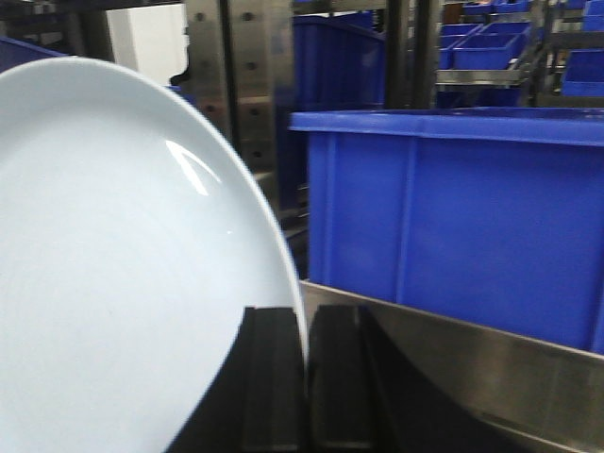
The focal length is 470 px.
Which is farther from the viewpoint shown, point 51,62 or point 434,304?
point 434,304

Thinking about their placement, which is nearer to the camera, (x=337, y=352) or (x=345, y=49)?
(x=337, y=352)

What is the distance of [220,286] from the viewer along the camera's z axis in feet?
0.497

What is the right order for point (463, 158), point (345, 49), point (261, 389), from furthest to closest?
point (345, 49)
point (463, 158)
point (261, 389)

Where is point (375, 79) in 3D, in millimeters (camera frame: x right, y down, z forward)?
(157, -279, 992)

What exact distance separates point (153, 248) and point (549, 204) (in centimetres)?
27.1

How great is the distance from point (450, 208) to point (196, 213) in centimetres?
23.7

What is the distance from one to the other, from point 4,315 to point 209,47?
381mm

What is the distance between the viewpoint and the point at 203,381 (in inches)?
6.30

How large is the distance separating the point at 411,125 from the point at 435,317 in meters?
0.156

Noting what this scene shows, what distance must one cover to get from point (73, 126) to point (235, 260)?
7.0cm

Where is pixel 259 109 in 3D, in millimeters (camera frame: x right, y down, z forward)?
(-43, -105, 477)

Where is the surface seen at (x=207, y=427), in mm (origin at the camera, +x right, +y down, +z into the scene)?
(-14, 33, 71)

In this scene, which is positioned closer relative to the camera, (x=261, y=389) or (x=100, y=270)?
(x=261, y=389)

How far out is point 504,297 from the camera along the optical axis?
1.137 ft

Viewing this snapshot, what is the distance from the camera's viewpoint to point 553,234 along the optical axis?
317mm

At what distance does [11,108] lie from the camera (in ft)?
0.518

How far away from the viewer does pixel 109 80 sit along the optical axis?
0.157 metres

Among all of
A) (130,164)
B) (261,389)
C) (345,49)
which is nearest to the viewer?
(261,389)

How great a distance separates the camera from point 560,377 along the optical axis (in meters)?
0.338

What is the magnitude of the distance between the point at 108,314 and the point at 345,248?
27.8 cm

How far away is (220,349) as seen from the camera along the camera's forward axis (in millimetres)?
159

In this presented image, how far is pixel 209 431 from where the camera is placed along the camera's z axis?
2.77 inches
